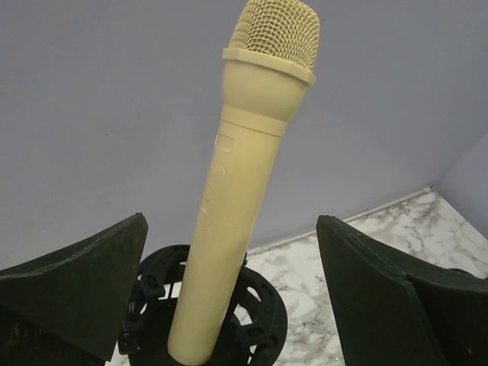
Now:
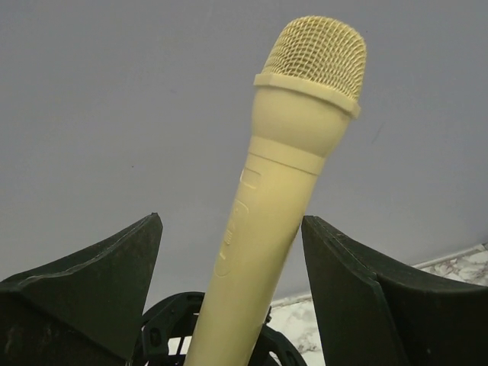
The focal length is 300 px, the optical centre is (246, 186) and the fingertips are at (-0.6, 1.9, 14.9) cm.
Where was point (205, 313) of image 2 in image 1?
[191, 262]
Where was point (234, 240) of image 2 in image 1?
[213, 197]
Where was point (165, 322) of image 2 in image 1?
[158, 270]
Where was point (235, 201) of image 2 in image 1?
[212, 162]
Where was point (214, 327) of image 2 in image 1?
[200, 275]
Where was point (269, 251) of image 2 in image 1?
[242, 205]
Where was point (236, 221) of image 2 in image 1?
[214, 180]
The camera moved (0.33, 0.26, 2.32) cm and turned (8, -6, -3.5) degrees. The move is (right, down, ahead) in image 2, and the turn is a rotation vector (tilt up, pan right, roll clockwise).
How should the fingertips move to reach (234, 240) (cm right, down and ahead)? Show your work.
In image 1: (213, 197)
Lens distortion: small
Without the rotation = (213, 197) rotated by (-8, 6, 3.5) degrees = (242, 238)
Parallax in x = 242 - 234 = 8 px, too small to triangulate
Depth by eye ≈ 13.3 cm
Right of the camera = (x - centre x) × depth / focal length = (234 - 246) × 13.3 / 300 = -0.5 cm
Down from the camera = (y - centre y) × depth / focal length = (240 - 186) × 13.3 / 300 = 2.4 cm
Offset = (right, down, depth) - fingertips = (-0.5, 2.4, 13.3) - (-0.6, 1.9, 14.9) = (0.1, 0.5, -1.6) cm
Would the fingertips close on that exact spot? yes
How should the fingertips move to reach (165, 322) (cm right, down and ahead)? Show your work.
In image 1: (158, 270)
Lens distortion: small
Without the rotation = (158, 270) rotated by (-8, 6, 3.5) degrees = (182, 310)
Parallax in x = 182 - 165 = 17 px
Pixels from centre = 182 - 246 = -64 px
Depth = (focal length × move right - pixels from centre × move ahead) / parallax = (300 × 0.33 - (-64) × 2.32) / 17 = (99 - (-148.48)) / 17 = 247.48 / 17 = 14.6 cm
Right of the camera ≈ -4.0 cm
Down from the camera ≈ 6.7 cm
Offset = (right, down, depth) - fingertips = (-4.0, 6.7, 14.6) - (-0.6, 1.9, 14.9) = (-3.4, 4.8, -0.3) cm
Would the fingertips close on that exact spot? no
